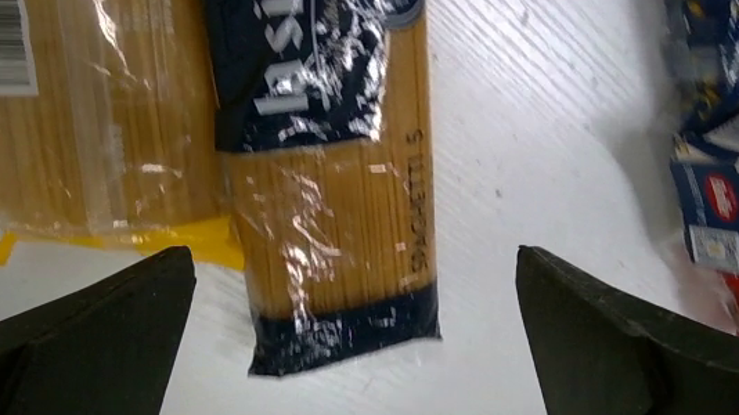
Which image direction, right or left, takes a centred tool toward the red logo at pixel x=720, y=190?
Answer:
right
Which vertical edge of the picture, left or right, is furthest from the red logo?
Answer:
left
